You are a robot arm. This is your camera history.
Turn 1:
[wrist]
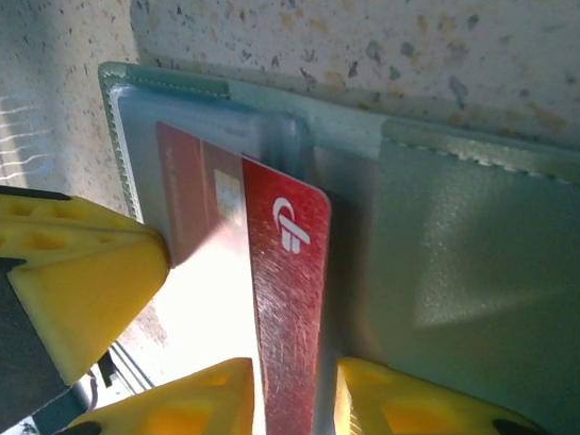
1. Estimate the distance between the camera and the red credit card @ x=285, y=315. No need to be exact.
As far as I can tell, the red credit card @ x=285, y=315 is 3 inches from the camera.
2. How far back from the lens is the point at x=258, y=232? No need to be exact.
The distance between the lens and the point at x=258, y=232 is 3 inches.
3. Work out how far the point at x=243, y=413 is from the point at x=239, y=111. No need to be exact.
The point at x=243, y=413 and the point at x=239, y=111 are 2 inches apart.
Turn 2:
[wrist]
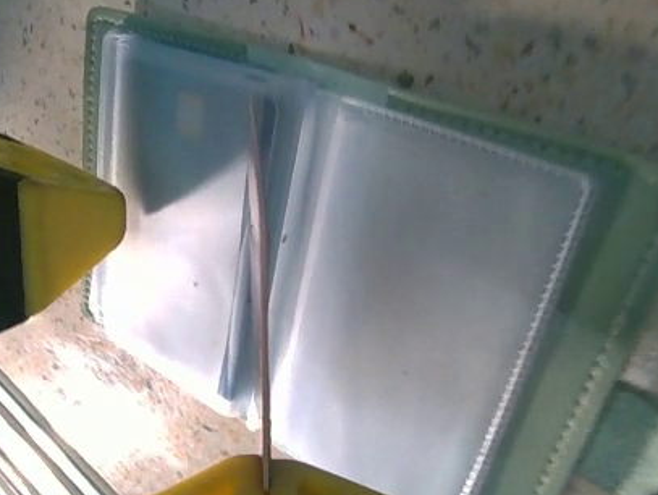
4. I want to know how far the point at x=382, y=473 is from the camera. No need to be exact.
In camera coordinates, the point at x=382, y=473 has a depth of 6 inches.
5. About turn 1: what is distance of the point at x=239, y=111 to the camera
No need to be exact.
Measured from the camera, the point at x=239, y=111 is 3 inches away.
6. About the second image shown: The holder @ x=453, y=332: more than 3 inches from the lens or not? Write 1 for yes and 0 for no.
1
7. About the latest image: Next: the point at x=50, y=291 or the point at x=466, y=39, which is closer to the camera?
Out of the point at x=50, y=291 and the point at x=466, y=39, closest to the camera is the point at x=466, y=39.
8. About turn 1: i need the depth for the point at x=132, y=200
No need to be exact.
Looking through the camera, the point at x=132, y=200 is about 5 inches away.
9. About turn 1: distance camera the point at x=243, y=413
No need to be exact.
The camera is separated from the point at x=243, y=413 by 3 inches.
